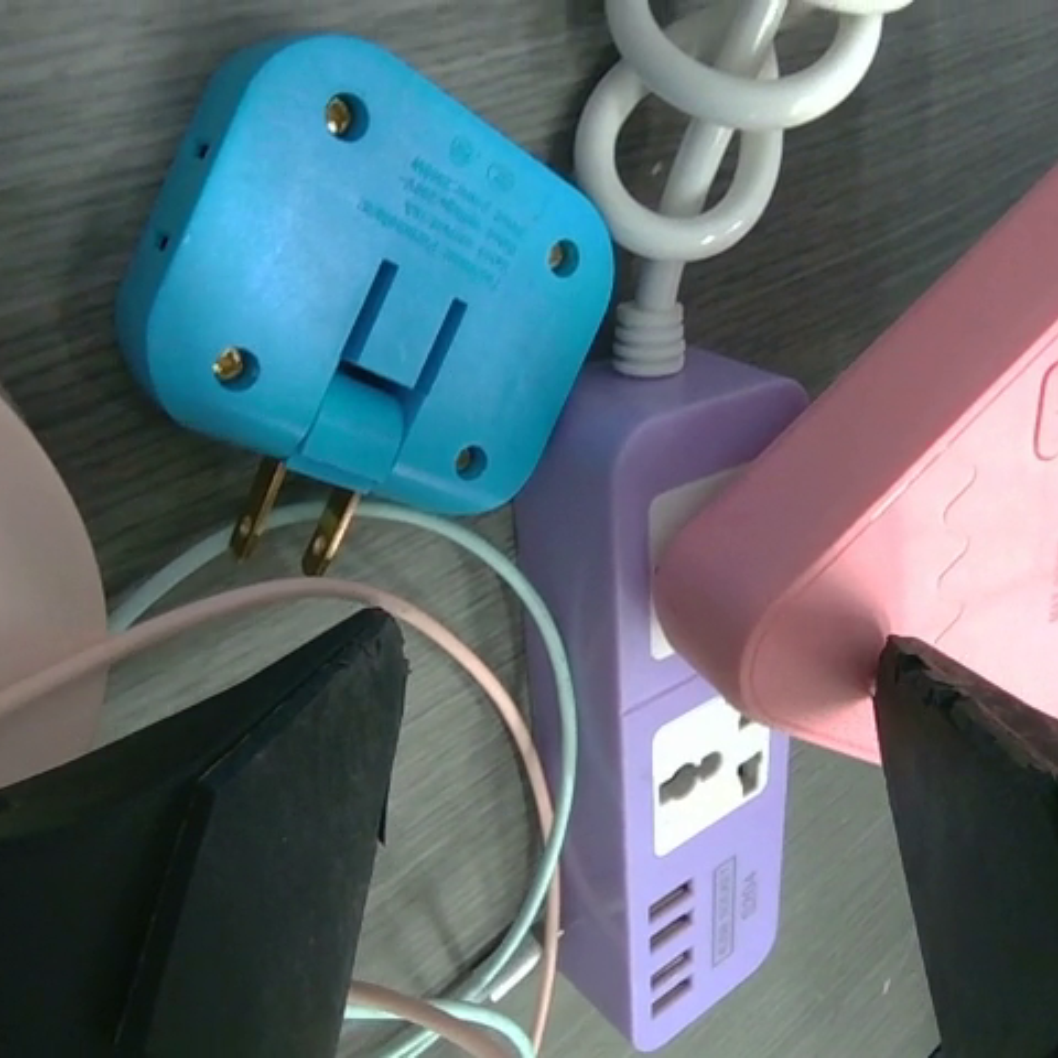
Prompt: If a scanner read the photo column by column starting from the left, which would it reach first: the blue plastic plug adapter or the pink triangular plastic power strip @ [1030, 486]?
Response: the blue plastic plug adapter

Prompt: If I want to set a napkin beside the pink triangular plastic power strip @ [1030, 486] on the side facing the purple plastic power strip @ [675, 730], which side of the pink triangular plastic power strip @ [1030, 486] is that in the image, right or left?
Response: left

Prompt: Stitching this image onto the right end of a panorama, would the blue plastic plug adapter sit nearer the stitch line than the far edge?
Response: yes

